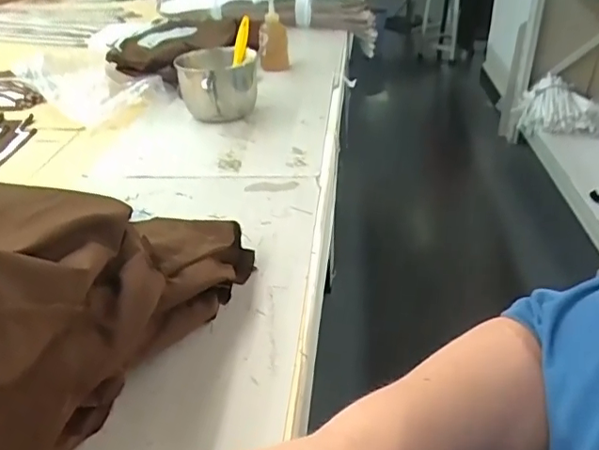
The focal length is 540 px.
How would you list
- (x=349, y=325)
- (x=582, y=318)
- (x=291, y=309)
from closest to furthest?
(x=582, y=318)
(x=291, y=309)
(x=349, y=325)

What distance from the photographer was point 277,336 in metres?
0.51

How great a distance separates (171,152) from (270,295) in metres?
0.37

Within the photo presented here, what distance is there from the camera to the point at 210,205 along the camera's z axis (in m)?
0.71

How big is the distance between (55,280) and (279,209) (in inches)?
14.04

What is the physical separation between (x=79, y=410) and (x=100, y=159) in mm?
520

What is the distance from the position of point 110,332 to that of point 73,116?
661 mm

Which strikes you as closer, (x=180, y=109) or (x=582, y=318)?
(x=582, y=318)

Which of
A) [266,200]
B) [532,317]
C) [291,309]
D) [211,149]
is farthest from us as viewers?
[211,149]

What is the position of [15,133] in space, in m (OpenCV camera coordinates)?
(-0.490, -0.158, 0.939)

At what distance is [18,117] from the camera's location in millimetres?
982

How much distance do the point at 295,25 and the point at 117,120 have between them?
0.63 metres

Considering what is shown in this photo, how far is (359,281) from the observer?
66.64 inches

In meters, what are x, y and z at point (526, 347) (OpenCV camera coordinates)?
(0.135, 0.073, 0.319)

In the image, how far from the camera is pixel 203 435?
0.43 m

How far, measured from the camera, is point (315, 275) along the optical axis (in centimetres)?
58.8

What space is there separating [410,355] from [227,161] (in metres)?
1.29

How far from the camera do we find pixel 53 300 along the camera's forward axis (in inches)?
14.56

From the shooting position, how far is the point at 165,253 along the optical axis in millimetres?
537

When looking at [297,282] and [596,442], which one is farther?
[297,282]

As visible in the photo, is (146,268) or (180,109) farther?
(180,109)

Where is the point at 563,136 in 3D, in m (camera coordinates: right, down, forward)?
(1.196, -0.398, 2.425)

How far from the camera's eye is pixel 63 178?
82.4 centimetres
